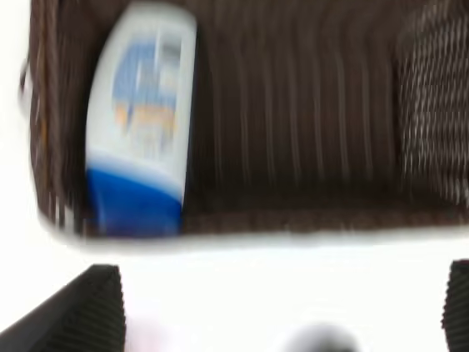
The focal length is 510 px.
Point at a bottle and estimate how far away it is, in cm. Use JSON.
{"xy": [142, 93], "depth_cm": 31.2}
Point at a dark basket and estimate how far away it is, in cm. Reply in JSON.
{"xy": [352, 108], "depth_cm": 44.0}
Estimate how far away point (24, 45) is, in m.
0.374
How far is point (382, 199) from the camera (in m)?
0.402
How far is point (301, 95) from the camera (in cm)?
42.9
